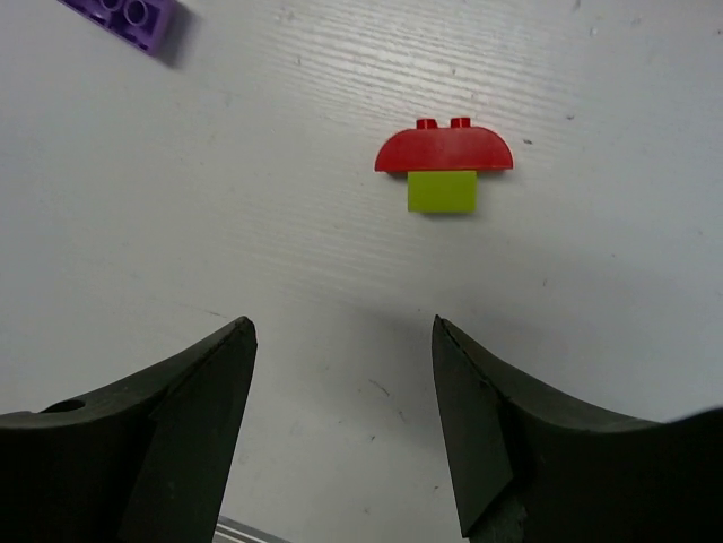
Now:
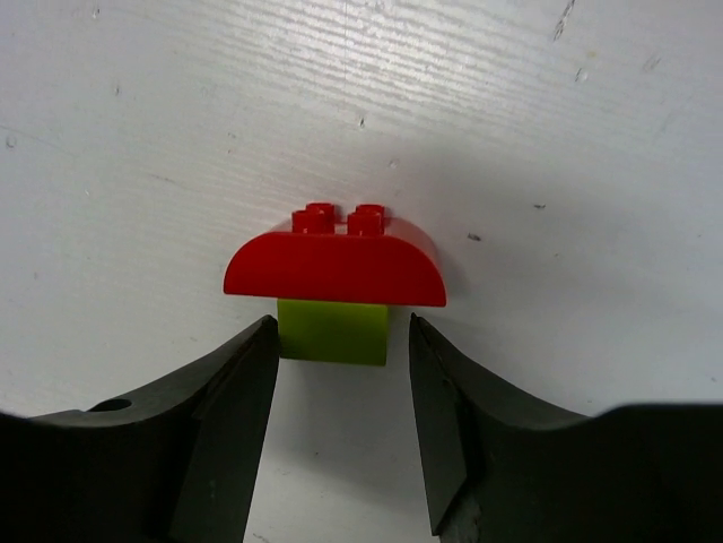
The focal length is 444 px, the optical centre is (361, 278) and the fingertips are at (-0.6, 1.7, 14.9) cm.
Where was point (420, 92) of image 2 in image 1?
[491, 49]
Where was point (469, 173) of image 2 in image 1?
[523, 99]
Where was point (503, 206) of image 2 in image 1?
[546, 119]
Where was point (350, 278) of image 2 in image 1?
[453, 153]
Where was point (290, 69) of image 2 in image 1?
[408, 42]
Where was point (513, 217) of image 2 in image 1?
[553, 126]
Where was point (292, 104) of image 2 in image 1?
[408, 63]
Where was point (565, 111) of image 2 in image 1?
[583, 54]
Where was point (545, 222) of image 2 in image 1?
[574, 128]
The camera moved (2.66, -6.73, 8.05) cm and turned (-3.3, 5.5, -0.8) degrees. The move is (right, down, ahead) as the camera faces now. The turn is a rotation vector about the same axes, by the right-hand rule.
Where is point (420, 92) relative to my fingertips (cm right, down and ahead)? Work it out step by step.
In image 1: (491, 49)
Lens distortion: small
With the camera's turn undone = (491, 49) rotated by (3.3, -5.5, 0.8) degrees = (453, 23)
Parallax in y = 23 - 92 = -69 px
Pixels from centre = 23 - 278 = -255 px
Depth = (focal length × move down - pixels from centre × move ahead) / parallax = (444 × (-6.73) - (-255) × 8.05) / (-69) = (-2988.12 - (-2052.75)) / (-69) = -935.37 / (-69) = 13.6 cm
Right of the camera = (x - centre x) × depth / focal length = (420 - 361) × 13.6 / 444 = 1.8 cm
Down from the camera = (y - centre y) × depth / focal length = (92 - 278) × 13.6 / 444 = -5.7 cm
Offset = (right, down, depth) - fingertips = (1.8, -5.7, 13.6) - (-0.6, 1.7, 14.9) = (2.4, -7.4, -1.3) cm
Between the fingers? no
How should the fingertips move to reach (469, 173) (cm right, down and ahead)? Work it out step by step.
In image 1: (523, 99)
Lens distortion: small
With the camera's turn undone = (523, 99) rotated by (3.3, -5.5, 0.8) degrees = (482, 77)
Parallax in y = 77 - 173 = -96 px
Pixels from centre = 77 - 278 = -201 px
Depth = (focal length × move down - pixels from centre × move ahead) / parallax = (444 × (-6.73) - (-201) × 8.05) / (-96) = (-2988.12 - (-1618.05)) / (-96) = -1370.07 / (-96) = 14.3 cm
Right of the camera = (x - centre x) × depth / focal length = (469 - 361) × 14.3 / 444 = 3.5 cm
Down from the camera = (y - centre y) × depth / focal length = (173 - 278) × 14.3 / 444 = -3.4 cm
Offset = (right, down, depth) - fingertips = (3.5, -3.4, 14.3) - (-0.6, 1.7, 14.9) = (4.1, -5.1, -0.6) cm
Between the fingers? no
